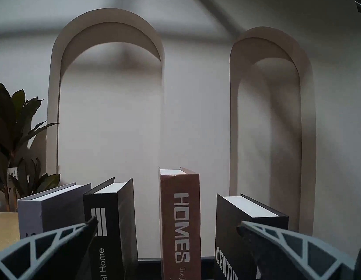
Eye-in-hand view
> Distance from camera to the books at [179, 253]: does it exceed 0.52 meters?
No
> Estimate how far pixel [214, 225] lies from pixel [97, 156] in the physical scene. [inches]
40.3 inches
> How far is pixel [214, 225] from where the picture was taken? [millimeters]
1507 millimeters
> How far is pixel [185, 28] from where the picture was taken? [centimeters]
160.7 centimeters
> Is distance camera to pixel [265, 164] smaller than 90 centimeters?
No
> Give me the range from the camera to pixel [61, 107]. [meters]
1.570 meters
